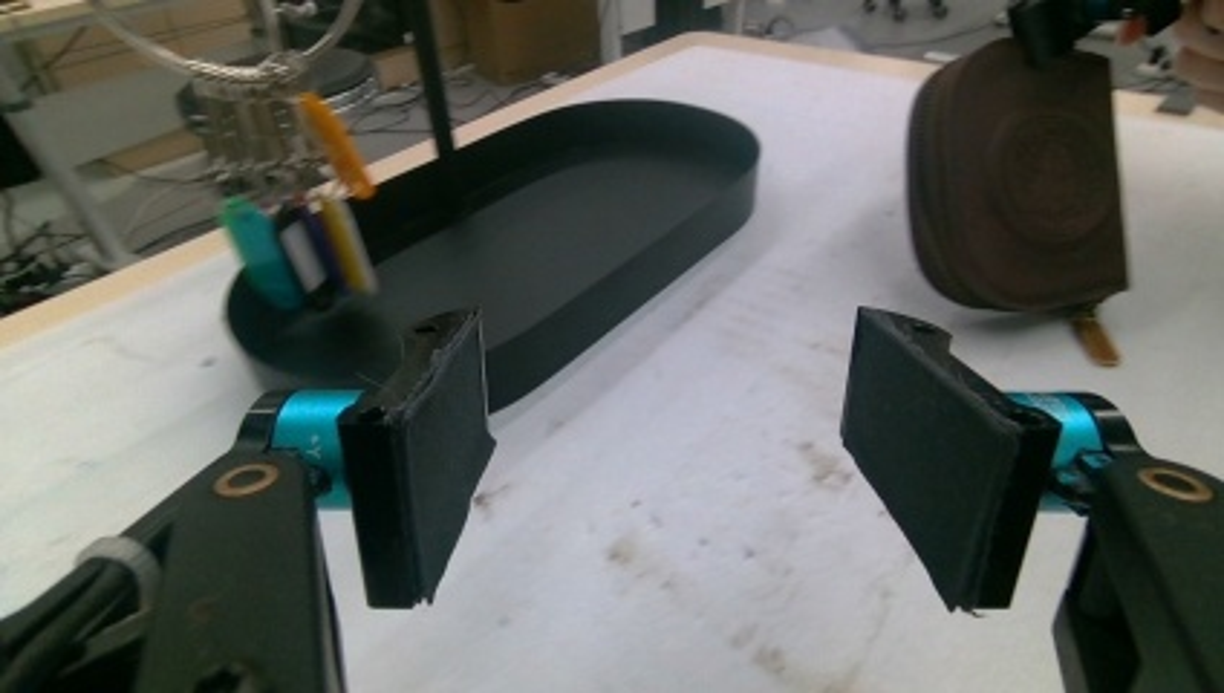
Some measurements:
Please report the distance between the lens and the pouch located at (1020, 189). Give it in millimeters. About 245 mm.
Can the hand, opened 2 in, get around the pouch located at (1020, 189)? No.
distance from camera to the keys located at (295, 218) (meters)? About 0.255 m.
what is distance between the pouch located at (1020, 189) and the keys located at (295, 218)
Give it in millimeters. About 290 mm.
